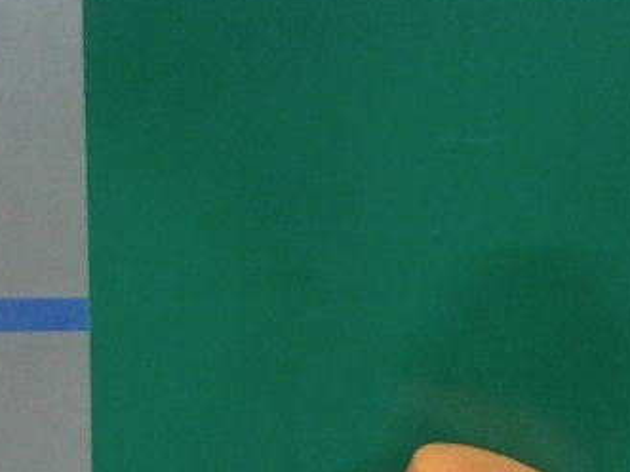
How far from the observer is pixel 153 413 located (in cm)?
18.5

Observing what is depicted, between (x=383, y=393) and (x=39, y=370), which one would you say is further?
(x=39, y=370)

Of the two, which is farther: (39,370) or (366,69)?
(39,370)

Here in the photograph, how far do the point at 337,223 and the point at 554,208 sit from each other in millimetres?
44

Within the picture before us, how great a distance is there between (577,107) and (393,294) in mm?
53

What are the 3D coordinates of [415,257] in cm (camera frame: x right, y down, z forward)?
(2.1, 0.4, 17.9)

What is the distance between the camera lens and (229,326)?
0.598 ft

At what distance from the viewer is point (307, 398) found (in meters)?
0.184

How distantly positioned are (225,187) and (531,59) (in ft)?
0.217

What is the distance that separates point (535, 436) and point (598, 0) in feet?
0.293

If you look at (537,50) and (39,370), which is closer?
(537,50)

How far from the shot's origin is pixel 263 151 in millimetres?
177

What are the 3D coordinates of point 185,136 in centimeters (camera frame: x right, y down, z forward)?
(-2.6, -2.0, 17.7)

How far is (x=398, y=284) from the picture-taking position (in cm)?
17.9

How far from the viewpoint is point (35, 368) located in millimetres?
260

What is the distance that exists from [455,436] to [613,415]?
0.033 meters

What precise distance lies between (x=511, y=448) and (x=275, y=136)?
0.266 ft

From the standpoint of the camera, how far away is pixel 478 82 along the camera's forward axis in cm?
17.3

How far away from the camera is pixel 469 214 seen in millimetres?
177

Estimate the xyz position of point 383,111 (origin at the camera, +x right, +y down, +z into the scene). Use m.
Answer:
(0.014, -0.025, 0.175)

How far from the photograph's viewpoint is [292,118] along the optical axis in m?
0.176
